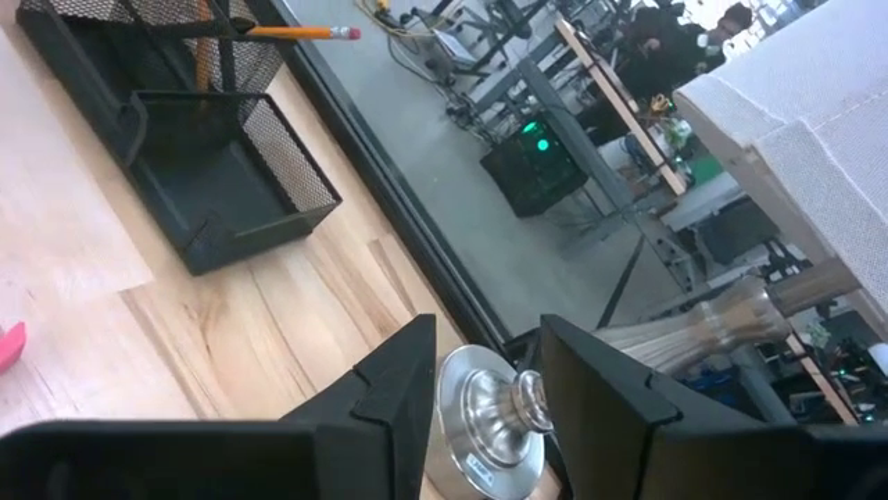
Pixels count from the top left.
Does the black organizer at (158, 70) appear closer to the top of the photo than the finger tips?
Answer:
Yes.
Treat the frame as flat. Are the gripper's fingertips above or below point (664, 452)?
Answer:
Above.
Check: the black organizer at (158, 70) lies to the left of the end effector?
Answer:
Yes.
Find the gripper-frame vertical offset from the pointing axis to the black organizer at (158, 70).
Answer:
Up: 6.5 centimeters.
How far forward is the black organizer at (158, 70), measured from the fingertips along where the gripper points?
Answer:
Roughly 24.2 centimeters.
